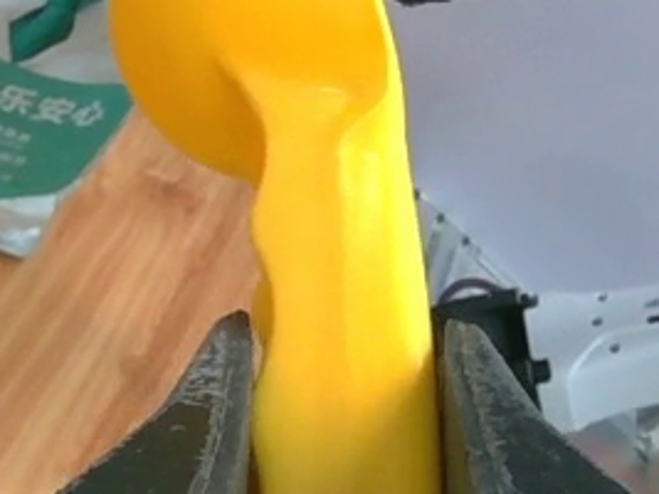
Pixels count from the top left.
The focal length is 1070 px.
What is the true 3D distance from the spot at pixel (443,275) to the spot at pixel (80,55)?
Answer:
approx. 18.0 in
Quick sanity check: the spot at pixel (368,40) more than 4.4 in out from the camera? Yes or no?
Answer:
yes
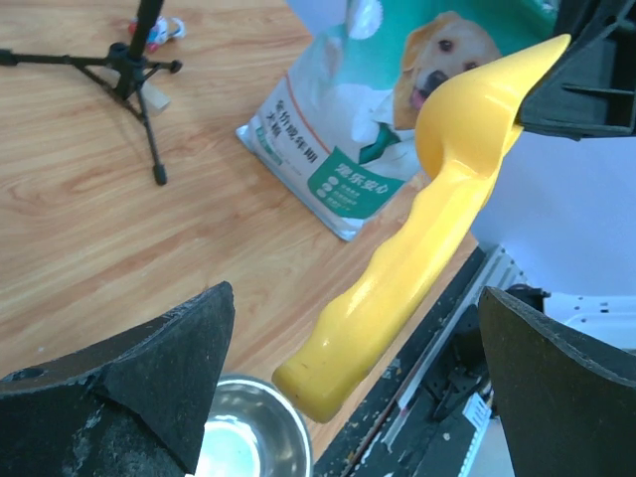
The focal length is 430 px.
What is the true 3D distance from the spot at pixel (483,83) to the spot at pixel (276,20)?
Answer:
approx. 28.0 in
Quick sanity check: the spot at pixel (276,20) more than 60 in out from the camera? Yes or no?
Answer:
no
